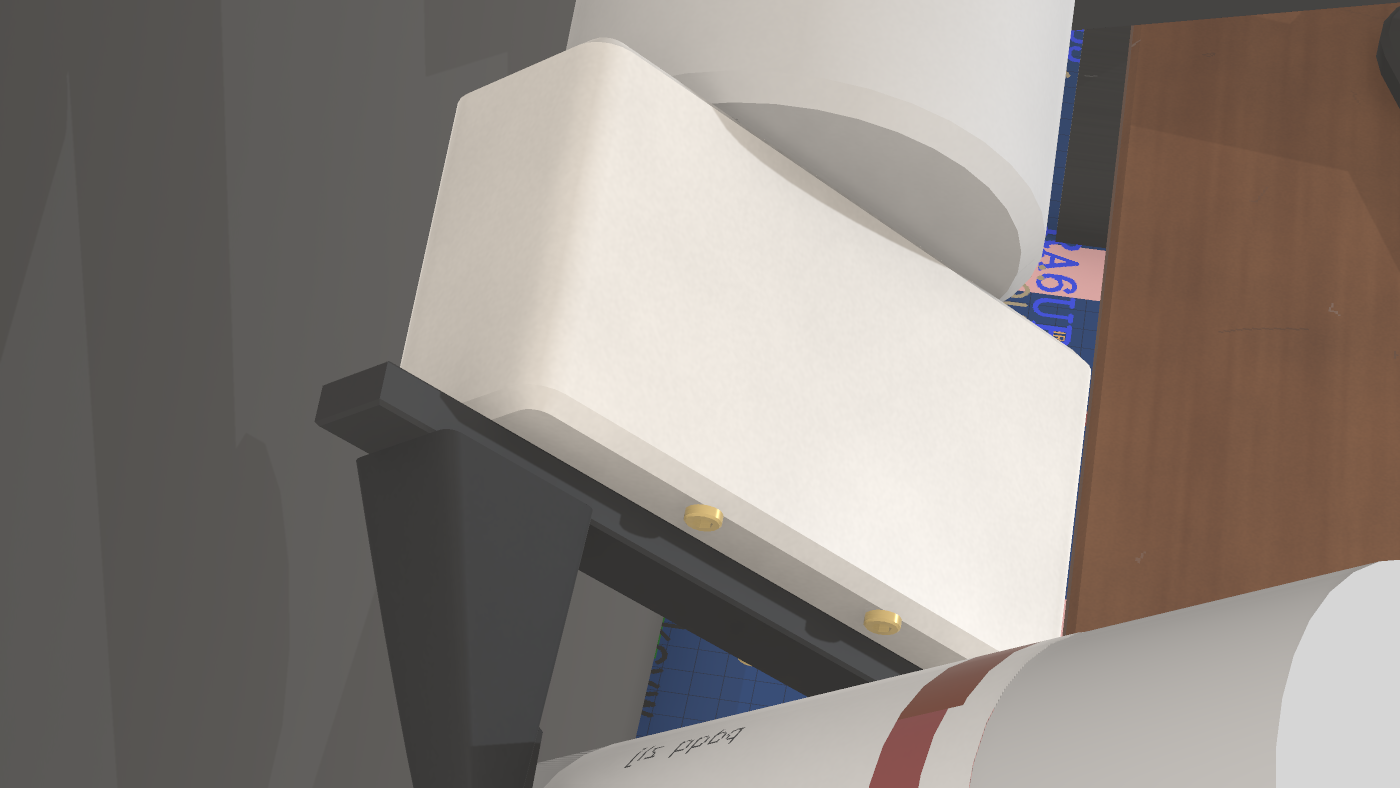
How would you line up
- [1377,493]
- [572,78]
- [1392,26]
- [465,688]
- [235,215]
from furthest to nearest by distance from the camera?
[1392,26] → [1377,493] → [235,215] → [572,78] → [465,688]

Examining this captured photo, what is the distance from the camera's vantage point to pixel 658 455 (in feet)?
1.43

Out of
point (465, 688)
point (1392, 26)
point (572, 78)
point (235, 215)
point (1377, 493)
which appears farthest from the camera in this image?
point (1392, 26)

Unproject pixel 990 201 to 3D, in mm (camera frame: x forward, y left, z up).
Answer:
(473, -39, 26)

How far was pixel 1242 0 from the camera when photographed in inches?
32.65

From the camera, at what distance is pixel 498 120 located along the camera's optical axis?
1.496 ft

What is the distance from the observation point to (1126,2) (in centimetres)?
82.3

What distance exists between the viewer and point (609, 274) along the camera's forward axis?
437mm

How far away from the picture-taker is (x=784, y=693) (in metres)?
1.62

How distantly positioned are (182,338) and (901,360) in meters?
0.21

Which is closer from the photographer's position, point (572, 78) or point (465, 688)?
point (465, 688)

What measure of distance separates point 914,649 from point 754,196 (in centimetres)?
6.5

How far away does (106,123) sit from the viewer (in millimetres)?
570

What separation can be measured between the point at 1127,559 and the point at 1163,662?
44.4 centimetres

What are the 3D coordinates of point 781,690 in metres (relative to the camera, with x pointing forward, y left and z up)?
(1.619, -0.037, -0.136)

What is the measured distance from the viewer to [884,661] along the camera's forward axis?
0.47m

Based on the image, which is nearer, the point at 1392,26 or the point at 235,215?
the point at 235,215

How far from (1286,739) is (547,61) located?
15.5 cm

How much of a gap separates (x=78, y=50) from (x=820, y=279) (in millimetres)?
145

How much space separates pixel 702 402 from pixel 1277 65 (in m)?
0.53

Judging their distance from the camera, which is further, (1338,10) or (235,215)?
(1338,10)

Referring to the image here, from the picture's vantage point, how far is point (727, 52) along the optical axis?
0.46 meters

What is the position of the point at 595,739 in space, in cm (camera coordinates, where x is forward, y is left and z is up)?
(142.7, 4.2, -14.0)
